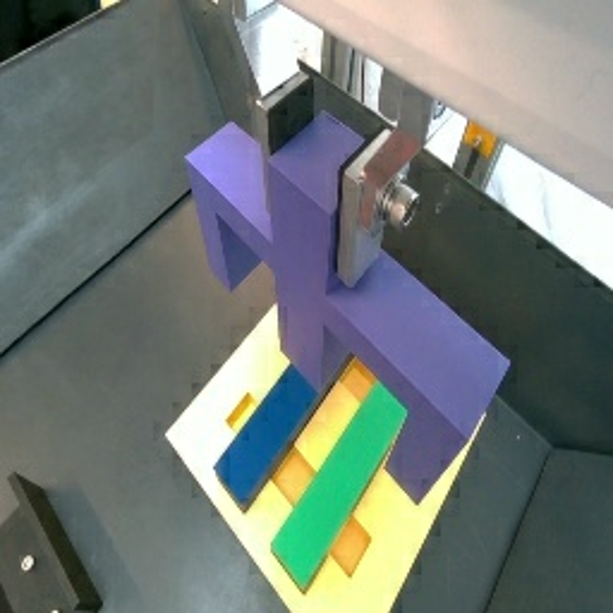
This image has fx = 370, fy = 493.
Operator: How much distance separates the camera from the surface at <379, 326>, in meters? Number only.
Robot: 0.145
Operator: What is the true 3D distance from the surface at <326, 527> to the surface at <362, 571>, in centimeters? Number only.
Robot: 4.7
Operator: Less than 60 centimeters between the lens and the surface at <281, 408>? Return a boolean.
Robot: True
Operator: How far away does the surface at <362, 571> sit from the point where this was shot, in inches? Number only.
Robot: 12.6
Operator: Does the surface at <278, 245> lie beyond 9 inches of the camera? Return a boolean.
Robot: False
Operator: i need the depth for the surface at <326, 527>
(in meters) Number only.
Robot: 0.310
